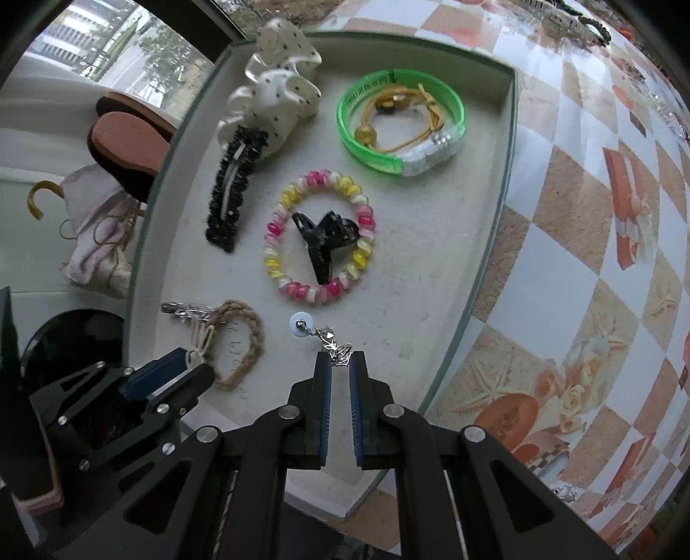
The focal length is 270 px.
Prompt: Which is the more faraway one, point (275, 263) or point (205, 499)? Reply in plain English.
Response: Comparing how far point (275, 263) and point (205, 499) are from the camera, the farther is point (275, 263).

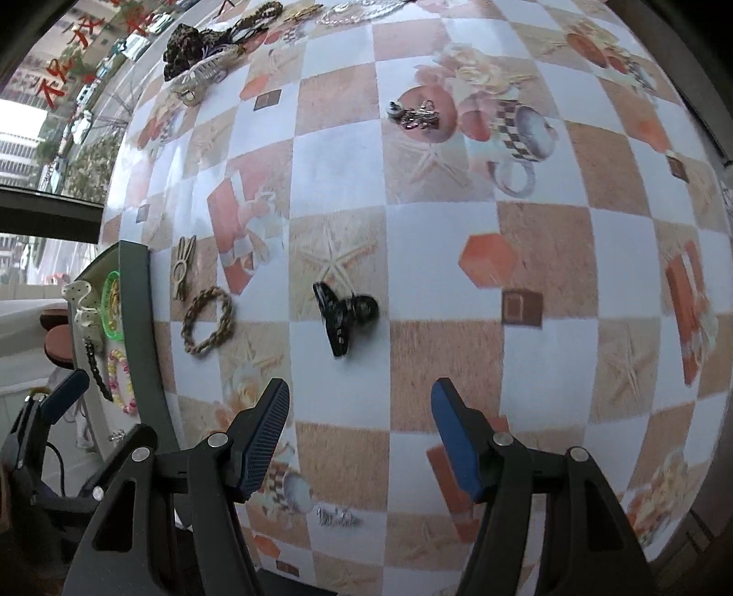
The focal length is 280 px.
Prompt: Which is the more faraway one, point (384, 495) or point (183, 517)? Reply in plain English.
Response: Comparing how far point (384, 495) and point (183, 517) are from the camera, the farther is point (183, 517).

